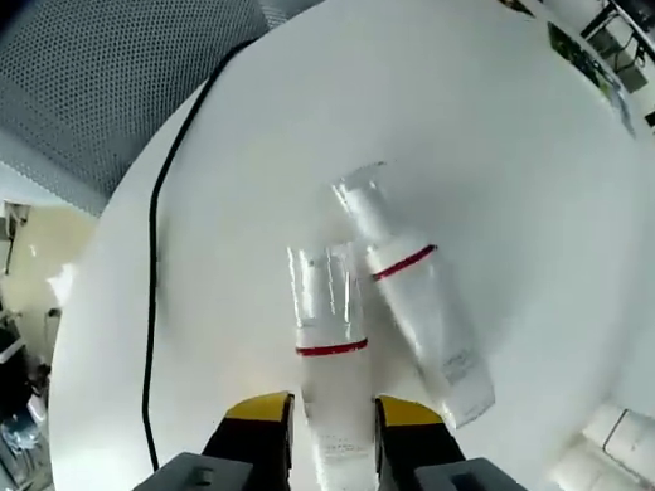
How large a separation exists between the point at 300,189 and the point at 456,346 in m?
0.098

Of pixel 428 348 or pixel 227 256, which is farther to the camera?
pixel 227 256

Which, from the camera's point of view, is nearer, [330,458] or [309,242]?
[330,458]

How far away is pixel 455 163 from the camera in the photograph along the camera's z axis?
12.7cm

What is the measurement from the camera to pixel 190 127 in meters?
0.132

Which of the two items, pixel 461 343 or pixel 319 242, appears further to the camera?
pixel 319 242

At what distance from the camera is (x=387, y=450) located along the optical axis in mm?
62

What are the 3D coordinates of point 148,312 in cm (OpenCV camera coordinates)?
(-10.0, 3.4, 12.1)

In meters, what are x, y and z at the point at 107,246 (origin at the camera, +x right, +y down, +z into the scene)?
(-0.138, -0.004, 0.126)

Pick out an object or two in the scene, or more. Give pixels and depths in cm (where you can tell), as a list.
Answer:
- white desk (517, 149): 12.8 cm
- black cable (151, 287)

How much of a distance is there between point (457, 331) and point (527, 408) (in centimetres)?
10.6

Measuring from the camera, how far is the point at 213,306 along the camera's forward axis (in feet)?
0.395

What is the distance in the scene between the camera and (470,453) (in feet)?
0.353

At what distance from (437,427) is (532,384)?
102mm

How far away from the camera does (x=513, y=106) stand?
132mm

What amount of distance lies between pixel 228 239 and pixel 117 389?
0.430ft

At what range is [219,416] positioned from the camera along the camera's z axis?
114 mm

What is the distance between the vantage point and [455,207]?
12.4 centimetres
